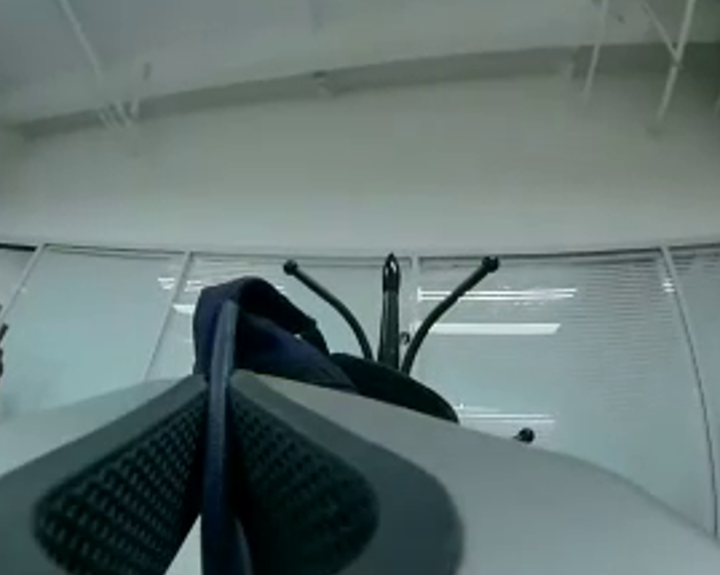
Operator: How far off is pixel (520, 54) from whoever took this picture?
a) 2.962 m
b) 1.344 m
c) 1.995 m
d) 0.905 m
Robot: c
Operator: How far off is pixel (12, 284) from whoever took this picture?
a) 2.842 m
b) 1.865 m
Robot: b
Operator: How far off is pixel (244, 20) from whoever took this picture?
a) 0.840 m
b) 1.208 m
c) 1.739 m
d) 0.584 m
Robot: c
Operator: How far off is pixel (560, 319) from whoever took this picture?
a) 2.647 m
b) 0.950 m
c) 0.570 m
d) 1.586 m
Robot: d
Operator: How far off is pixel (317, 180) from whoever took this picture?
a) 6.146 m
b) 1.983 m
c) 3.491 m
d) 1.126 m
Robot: b
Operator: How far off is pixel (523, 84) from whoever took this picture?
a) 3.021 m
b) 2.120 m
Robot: b
